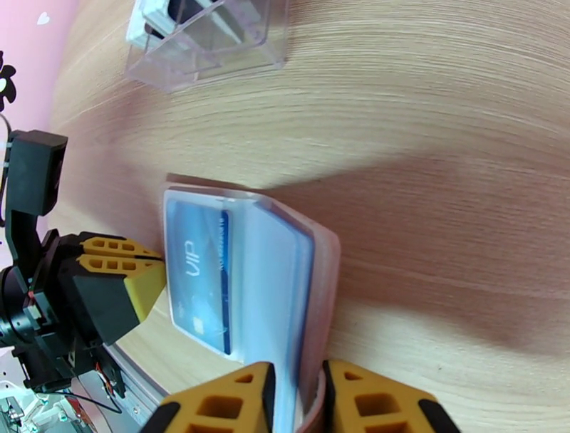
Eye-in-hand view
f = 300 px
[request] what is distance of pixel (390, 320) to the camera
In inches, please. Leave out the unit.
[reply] 4.7
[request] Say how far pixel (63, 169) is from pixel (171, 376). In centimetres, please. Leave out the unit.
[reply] 34.4
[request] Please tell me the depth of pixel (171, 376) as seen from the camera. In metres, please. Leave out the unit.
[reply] 0.228
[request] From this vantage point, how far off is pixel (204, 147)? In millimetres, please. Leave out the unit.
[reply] 163
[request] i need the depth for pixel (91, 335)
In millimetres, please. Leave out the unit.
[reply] 156
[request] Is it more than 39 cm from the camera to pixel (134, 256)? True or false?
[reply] False
